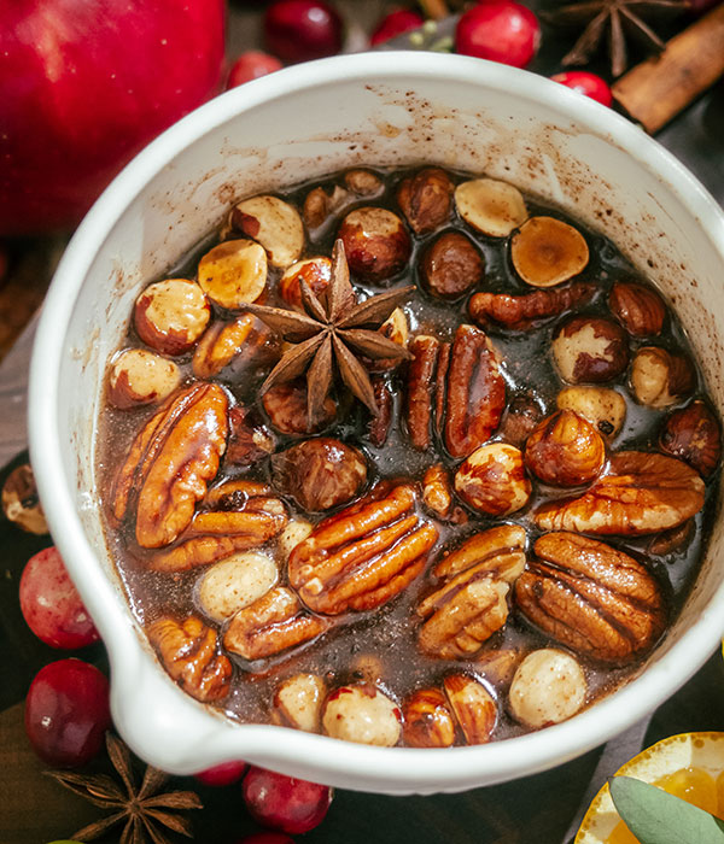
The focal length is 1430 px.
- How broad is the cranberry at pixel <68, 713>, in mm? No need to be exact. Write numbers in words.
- Sixteen millimetres.
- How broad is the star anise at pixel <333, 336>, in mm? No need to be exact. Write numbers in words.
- Twenty-eight millimetres.
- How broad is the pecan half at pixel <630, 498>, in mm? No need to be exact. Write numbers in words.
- Fifteen millimetres.
